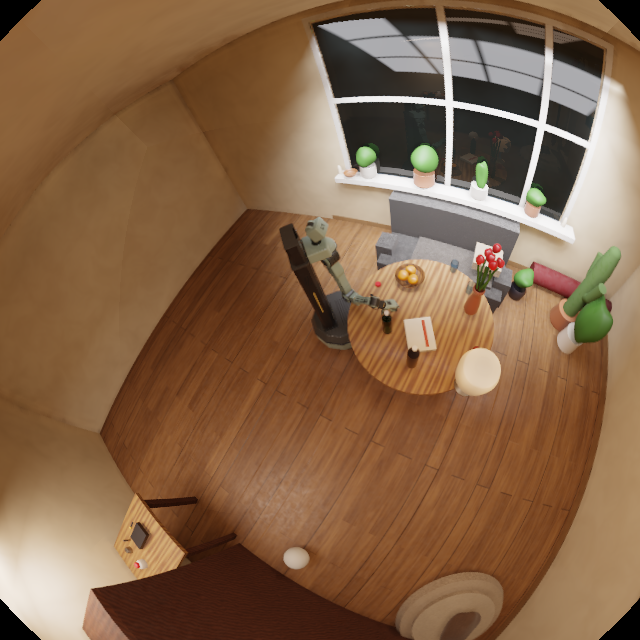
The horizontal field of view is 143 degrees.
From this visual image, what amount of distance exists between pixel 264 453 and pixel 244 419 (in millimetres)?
412

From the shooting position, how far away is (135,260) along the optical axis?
9.191 ft

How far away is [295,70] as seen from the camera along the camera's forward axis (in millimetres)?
1596

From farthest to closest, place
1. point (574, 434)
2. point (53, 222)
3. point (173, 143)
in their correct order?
point (173, 143)
point (53, 222)
point (574, 434)

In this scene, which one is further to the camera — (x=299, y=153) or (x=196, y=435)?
(x=299, y=153)

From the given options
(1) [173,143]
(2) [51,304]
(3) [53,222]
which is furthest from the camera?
(1) [173,143]

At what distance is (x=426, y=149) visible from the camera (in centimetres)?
177.8

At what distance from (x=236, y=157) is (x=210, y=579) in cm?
476.9

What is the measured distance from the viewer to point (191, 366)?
9.385 ft

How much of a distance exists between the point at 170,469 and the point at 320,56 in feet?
14.730

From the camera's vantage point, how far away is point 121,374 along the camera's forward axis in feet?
9.957

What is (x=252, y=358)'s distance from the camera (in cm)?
268.7

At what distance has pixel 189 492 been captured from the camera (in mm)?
2086

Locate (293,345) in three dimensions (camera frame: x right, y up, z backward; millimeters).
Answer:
(-275, -264, -2633)

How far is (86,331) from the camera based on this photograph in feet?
7.869

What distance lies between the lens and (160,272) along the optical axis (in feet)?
10.569

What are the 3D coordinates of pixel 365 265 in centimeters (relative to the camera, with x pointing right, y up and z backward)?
(52.7, 63.2, -288.6)

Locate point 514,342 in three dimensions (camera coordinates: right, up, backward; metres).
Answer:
(1.906, -0.221, -1.995)

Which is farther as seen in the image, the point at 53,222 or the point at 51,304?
the point at 51,304

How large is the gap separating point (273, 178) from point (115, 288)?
2.685 m

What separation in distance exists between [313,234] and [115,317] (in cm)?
313.1

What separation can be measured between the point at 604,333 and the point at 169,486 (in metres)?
4.579
